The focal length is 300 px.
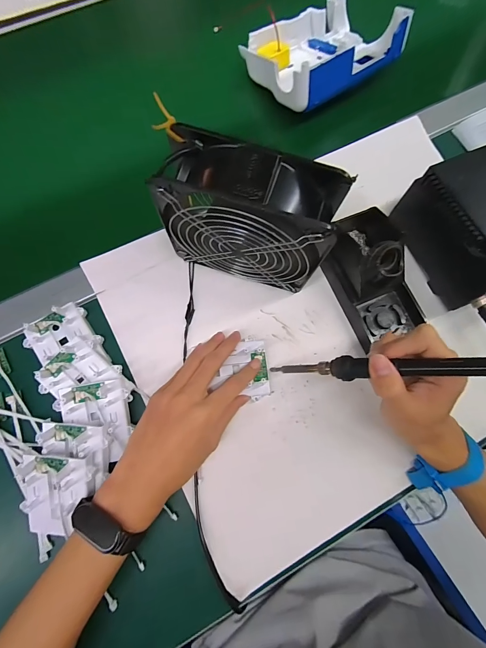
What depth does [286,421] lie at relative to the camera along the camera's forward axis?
32.8 cm

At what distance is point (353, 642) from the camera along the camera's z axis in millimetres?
341

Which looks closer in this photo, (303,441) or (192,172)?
(192,172)

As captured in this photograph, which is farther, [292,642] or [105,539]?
[292,642]

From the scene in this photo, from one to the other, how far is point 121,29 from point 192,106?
17.3cm

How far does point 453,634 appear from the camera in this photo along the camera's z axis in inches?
11.72

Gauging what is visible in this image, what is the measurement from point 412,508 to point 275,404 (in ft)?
1.480

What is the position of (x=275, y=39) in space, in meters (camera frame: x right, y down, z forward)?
(0.044, -0.381, 0.406)

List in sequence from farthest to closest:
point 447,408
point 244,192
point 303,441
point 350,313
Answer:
point 350,313
point 303,441
point 447,408
point 244,192

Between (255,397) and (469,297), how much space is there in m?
0.253

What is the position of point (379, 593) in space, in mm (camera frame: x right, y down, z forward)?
(168, 330, 372)

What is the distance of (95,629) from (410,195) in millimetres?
527

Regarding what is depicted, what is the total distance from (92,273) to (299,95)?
32.8 centimetres

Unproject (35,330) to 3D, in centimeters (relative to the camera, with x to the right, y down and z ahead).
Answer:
(-22.3, 0.7, 32.5)

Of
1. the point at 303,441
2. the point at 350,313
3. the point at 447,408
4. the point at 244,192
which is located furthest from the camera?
the point at 350,313

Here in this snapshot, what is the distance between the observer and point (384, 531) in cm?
47.9

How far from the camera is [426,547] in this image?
443mm

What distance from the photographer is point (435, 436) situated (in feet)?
0.894

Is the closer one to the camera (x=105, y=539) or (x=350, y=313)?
(x=105, y=539)

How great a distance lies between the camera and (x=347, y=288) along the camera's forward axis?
0.339 meters

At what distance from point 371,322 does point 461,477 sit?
167 millimetres

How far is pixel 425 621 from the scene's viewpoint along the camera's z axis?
12.63 inches

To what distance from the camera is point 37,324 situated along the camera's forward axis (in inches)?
12.85
